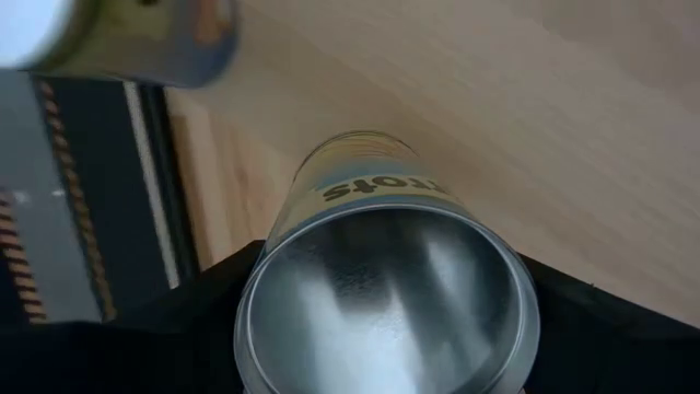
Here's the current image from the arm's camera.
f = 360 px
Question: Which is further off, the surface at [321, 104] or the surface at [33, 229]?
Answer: surface at [33, 229]

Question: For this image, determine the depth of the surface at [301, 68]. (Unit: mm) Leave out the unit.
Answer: 178

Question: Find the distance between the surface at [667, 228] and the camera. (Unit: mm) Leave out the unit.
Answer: 175

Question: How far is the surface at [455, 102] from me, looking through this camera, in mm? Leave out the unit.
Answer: 173

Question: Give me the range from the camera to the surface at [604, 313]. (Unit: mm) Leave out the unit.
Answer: 64

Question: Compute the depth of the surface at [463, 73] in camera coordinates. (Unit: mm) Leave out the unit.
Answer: 170

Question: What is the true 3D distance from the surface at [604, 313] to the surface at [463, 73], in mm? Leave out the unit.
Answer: 134

